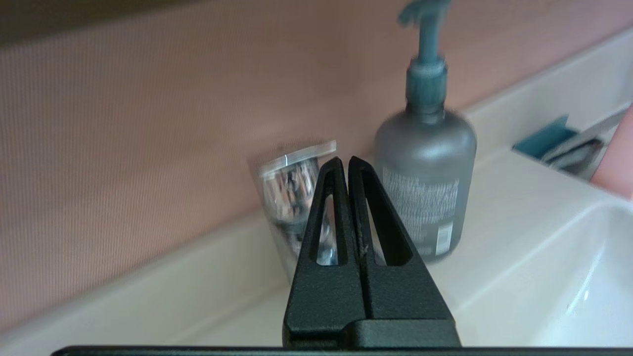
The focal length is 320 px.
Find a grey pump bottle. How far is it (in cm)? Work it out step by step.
Pixel: (425, 142)
Edges: (378, 130), (473, 130)
Apparent span = 473 - 378 = 95 px
Actual span ~ 6.8 cm
Distance = focal length * actual span / apparent span = 320 * 6.8 / 95 = 22.9 cm
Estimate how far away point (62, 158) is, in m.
0.20
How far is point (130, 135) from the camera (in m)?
0.21
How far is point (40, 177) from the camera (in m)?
0.20
